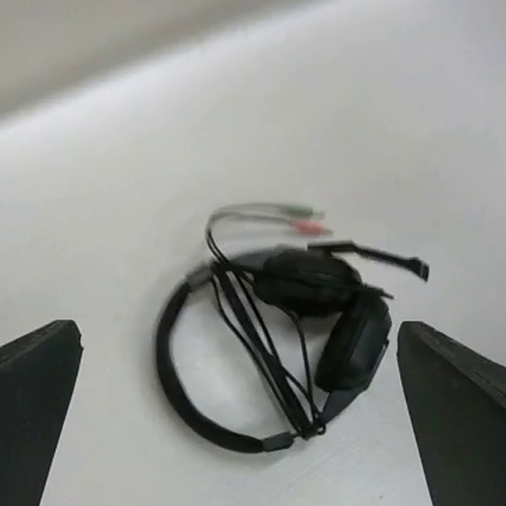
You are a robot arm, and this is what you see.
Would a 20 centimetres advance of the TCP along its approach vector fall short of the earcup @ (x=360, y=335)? No
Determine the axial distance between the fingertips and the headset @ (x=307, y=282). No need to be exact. Approx. 20 centimetres.
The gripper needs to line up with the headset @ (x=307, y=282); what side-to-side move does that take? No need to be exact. 4 centimetres right to line up with the headset @ (x=307, y=282).
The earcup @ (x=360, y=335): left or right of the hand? The answer is right.
